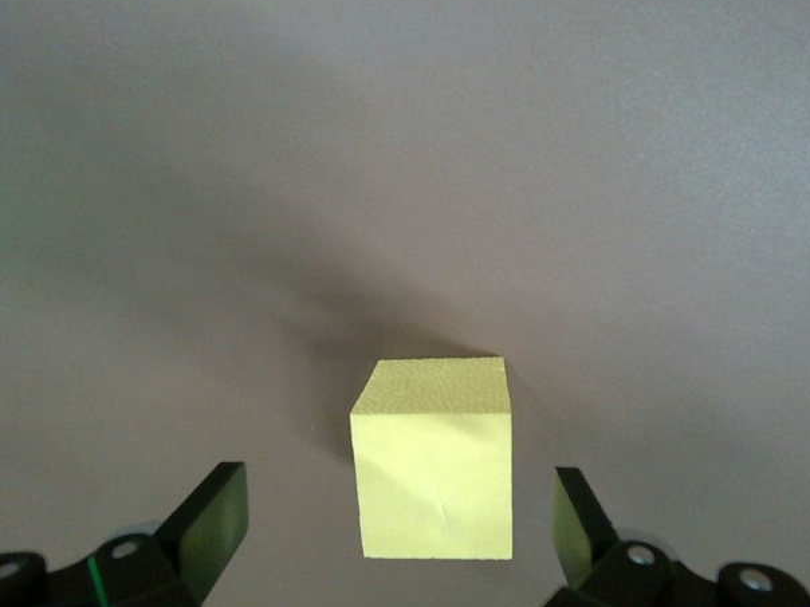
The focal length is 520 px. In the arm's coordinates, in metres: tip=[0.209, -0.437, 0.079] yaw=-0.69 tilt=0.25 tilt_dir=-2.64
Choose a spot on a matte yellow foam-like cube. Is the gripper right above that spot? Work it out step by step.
Matte yellow foam-like cube: pixel (431, 418)
Going straight down, the gripper lands at: (412, 439)
Error right in the picture ~ 0.007 m
Error up in the picture ~ 0.009 m
Picture right, in the arm's axes = (cos(yaw), sin(yaw)) = (cos(-0.69), sin(-0.69)) = (0.771, -0.637)
Picture up, in the arm's axes = (-sin(yaw), cos(yaw)) = (0.637, 0.771)
Move = error right * picture right + error up * picture up = 0.007 * (0.771, -0.637) + 0.009 * (0.637, 0.771) = (0.011, 0.002) m
Goal = tip + move = (0.209, -0.437) + (0.011, 0.002) = (0.220, -0.435) m
Distance to move = sqrt(0.011**2 + 0.002**2) = 0.011 m
Lined up (within 0.02 m)? 0.011 < 0.02, so yes
